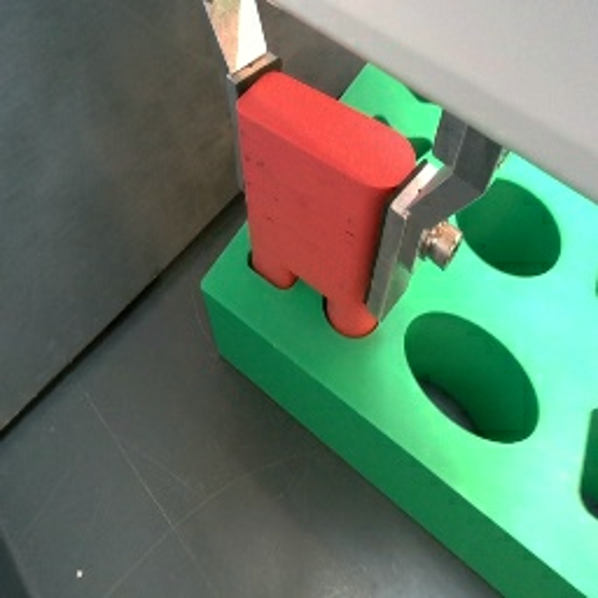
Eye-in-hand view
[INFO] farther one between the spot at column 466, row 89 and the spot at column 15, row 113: spot at column 15, row 113
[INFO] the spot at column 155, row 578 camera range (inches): 6.5
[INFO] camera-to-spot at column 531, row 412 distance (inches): 5.9
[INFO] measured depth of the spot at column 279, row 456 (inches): 7.4
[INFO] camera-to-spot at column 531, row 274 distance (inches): 8.3
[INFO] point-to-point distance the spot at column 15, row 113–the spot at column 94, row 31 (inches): 2.2
